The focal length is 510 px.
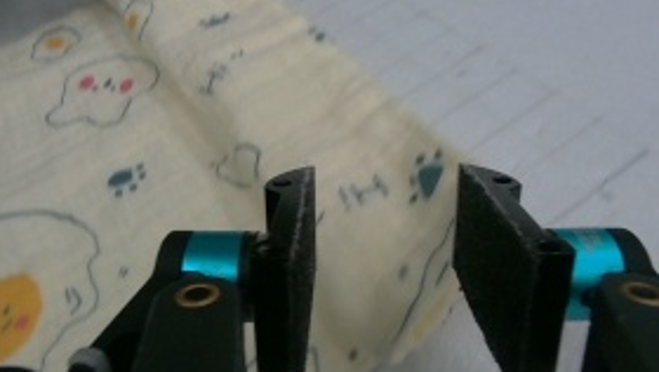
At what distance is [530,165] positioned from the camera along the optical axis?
0.568ft

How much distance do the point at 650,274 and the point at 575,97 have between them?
131mm

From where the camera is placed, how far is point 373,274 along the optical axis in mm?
153

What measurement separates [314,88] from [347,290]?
9.4cm

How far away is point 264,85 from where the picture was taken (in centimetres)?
21.5

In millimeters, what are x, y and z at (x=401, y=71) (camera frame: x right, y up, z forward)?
(30, 48, 216)

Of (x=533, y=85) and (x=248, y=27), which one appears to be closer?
(x=533, y=85)

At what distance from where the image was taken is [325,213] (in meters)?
0.17

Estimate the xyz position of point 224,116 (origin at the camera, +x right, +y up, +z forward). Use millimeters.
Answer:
(-42, 28, 208)

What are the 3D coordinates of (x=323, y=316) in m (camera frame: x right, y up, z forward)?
(-0.002, -0.039, 0.152)

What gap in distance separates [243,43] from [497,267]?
0.596ft

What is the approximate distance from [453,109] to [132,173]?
0.435ft

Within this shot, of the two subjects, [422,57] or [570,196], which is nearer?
[570,196]

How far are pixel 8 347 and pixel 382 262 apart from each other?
130mm

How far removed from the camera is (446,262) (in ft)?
0.49

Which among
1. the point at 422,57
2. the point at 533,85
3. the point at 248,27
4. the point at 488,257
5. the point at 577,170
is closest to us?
the point at 488,257

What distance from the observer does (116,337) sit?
6.6cm

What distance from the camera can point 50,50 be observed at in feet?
0.96

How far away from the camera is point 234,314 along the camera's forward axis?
6.3 centimetres

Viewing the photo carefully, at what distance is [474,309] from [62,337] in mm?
142

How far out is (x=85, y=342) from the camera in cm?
16.7

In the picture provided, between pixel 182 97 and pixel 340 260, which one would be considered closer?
pixel 340 260

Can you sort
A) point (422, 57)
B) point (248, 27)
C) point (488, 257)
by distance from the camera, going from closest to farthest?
point (488, 257) < point (422, 57) < point (248, 27)
